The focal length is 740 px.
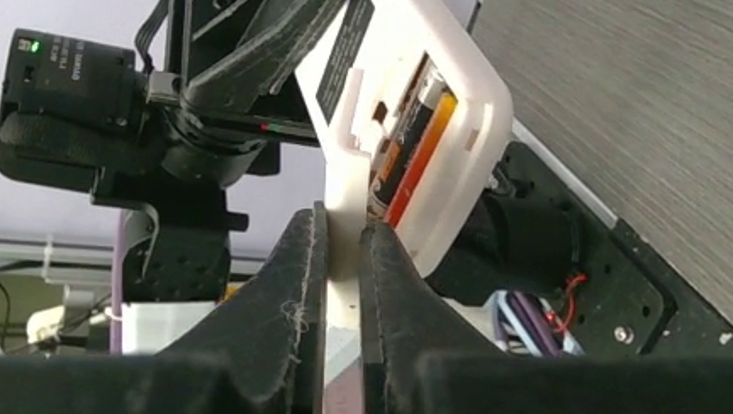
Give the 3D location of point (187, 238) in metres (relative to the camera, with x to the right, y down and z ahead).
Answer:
(-0.088, 0.015, 0.364)

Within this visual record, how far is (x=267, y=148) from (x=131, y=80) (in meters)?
0.081

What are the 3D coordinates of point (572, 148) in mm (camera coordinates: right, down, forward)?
(145, -42, 516)

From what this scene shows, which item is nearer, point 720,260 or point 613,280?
point 720,260

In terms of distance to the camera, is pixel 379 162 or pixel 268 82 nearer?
pixel 379 162

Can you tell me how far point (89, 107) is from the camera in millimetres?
314

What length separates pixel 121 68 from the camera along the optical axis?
319 mm

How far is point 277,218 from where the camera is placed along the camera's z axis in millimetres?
814

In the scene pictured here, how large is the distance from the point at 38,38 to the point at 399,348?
28.0 centimetres

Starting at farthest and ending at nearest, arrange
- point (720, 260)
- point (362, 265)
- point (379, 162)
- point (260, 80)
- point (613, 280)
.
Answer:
1. point (613, 280)
2. point (720, 260)
3. point (260, 80)
4. point (379, 162)
5. point (362, 265)

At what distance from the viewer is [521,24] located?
1.932 feet

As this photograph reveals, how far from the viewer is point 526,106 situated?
0.574 meters

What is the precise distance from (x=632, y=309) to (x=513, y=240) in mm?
80

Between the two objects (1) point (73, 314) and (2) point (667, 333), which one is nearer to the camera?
(2) point (667, 333)

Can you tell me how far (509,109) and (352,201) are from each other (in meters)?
0.040

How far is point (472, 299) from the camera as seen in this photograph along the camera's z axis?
1.555 feet

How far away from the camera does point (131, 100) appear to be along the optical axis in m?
0.322

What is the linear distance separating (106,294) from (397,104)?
0.666 meters

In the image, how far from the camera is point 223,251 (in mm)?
381

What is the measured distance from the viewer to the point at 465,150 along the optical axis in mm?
143

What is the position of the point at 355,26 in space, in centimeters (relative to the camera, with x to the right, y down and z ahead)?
(-0.3, -4.7, 18.6)

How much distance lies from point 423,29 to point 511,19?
47.1 cm

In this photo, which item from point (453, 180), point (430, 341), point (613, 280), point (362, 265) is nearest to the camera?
point (430, 341)
